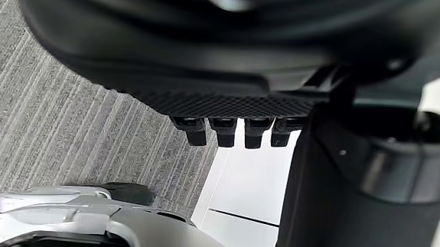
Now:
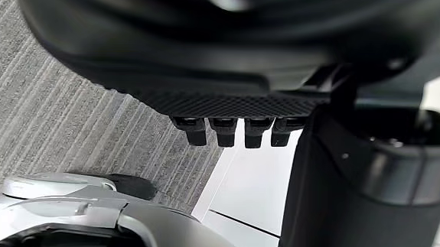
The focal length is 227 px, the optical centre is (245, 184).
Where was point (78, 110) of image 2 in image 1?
[68, 122]
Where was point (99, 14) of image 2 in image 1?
on the gripper
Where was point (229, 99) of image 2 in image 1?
on the gripper
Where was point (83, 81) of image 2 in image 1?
[70, 93]
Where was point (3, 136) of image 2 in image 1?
out of view
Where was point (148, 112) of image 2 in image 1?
[138, 118]
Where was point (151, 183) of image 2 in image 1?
[148, 189]
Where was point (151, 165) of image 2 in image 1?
[147, 170]
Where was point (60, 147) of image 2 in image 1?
[53, 161]
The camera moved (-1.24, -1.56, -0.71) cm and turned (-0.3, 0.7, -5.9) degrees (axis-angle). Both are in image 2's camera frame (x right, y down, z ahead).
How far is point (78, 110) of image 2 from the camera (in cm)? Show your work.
Same point in image 1: (68, 122)
Lens distortion: small
Corrected for the turn = (68, 122) rotated by (0.3, -0.7, 5.9) degrees = (71, 102)
Parallax in y = 102 - 110 = -8 px, too small to triangulate
Depth by eye ≈ 50.5 cm
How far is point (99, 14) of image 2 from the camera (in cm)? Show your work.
Same point in image 1: it moves with the camera, so can't triangulate
Depth by eye ≈ 4.2 cm
